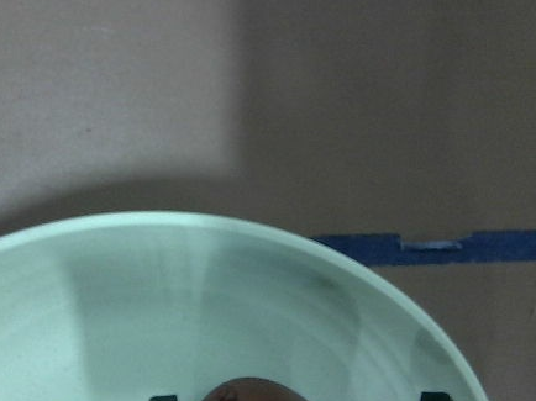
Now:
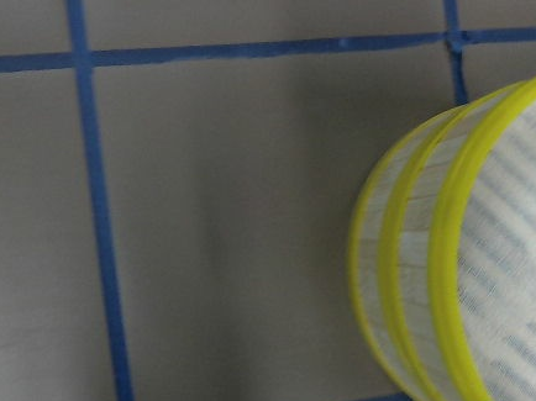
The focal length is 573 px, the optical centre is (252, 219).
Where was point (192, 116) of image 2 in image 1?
out of view
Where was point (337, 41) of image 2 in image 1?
out of view
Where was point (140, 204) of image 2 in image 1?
out of view
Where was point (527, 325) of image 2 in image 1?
out of view
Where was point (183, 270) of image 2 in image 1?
out of view
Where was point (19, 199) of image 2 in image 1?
out of view
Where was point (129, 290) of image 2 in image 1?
out of view
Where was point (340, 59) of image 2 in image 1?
out of view
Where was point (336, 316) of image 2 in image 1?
out of view
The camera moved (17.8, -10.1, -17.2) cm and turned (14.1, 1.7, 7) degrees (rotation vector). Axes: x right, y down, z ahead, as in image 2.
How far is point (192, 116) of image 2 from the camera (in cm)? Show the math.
Same point in image 1: out of view, so can't triangulate
Depth ≈ 35.9 cm
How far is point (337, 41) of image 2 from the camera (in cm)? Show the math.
Same point in image 1: out of view, so can't triangulate
Depth ≈ 37.5 cm
